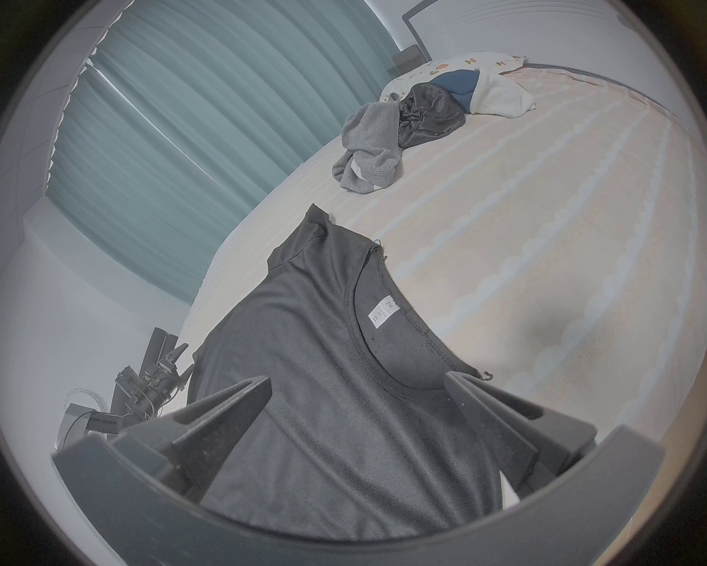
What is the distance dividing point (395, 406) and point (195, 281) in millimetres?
2462

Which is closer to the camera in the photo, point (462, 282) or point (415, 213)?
point (462, 282)

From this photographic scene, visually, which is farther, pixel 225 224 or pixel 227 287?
pixel 225 224

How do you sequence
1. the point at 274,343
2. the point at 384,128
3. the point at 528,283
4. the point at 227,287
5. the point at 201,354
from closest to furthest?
1. the point at 528,283
2. the point at 274,343
3. the point at 384,128
4. the point at 201,354
5. the point at 227,287

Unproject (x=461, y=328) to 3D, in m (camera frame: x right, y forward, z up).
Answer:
(0.089, 0.141, -0.037)

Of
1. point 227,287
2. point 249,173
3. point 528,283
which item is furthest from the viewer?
point 249,173

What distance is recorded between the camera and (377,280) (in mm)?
213

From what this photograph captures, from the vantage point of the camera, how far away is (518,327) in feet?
0.375

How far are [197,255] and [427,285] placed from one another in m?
2.168

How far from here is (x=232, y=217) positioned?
1.431 metres

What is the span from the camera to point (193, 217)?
131.7cm

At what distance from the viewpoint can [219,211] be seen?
1.360m

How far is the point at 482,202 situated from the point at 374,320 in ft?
0.605

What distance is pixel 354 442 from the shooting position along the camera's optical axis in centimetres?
13.2

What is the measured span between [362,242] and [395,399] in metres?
0.195

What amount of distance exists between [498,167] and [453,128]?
193 millimetres

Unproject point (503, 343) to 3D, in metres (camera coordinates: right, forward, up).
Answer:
(0.112, 0.116, -0.045)

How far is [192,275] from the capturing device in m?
1.716

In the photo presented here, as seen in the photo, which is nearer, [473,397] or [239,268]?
[473,397]

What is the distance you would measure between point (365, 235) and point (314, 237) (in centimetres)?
9.9

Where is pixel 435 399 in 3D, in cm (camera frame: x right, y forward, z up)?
(6.2, 12.2, -8.6)

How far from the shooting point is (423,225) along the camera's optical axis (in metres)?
0.219

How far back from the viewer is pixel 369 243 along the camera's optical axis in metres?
0.251
